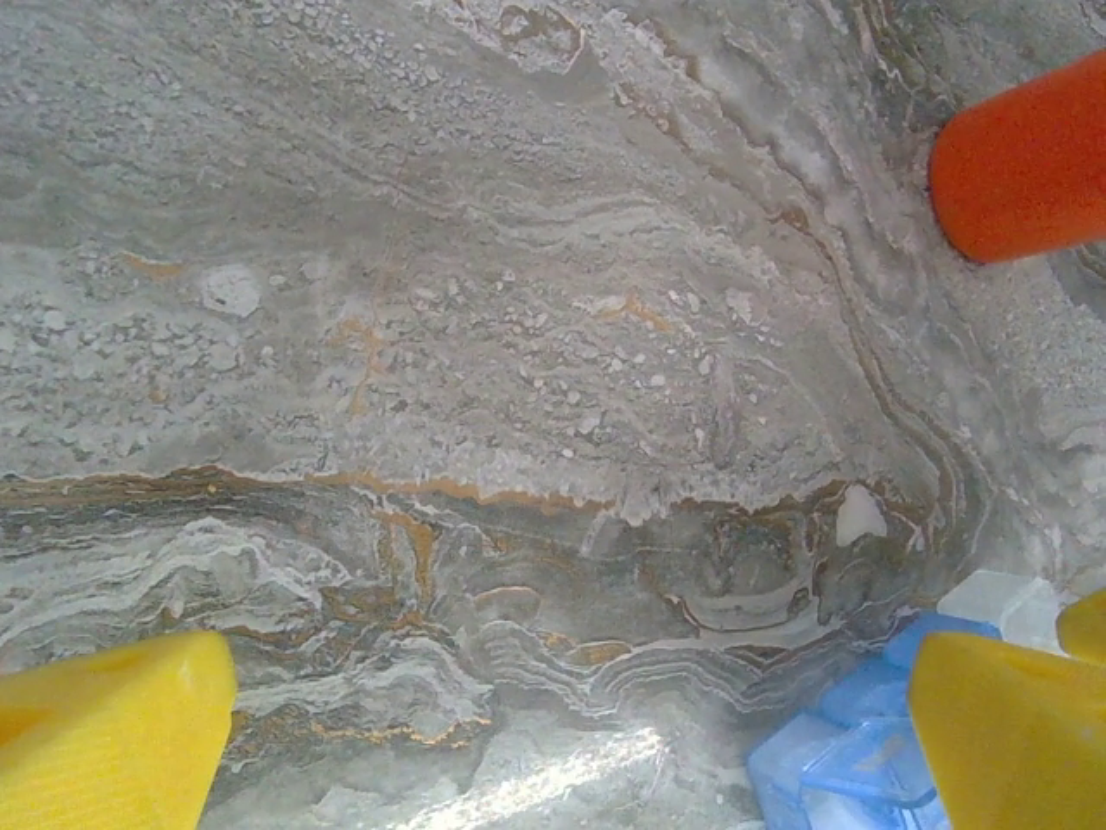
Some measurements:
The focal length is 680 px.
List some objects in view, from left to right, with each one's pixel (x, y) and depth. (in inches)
- blue plastic pill organizer: [856, 761], 6.7 in
- orange cylinder: [1020, 172], 7.9 in

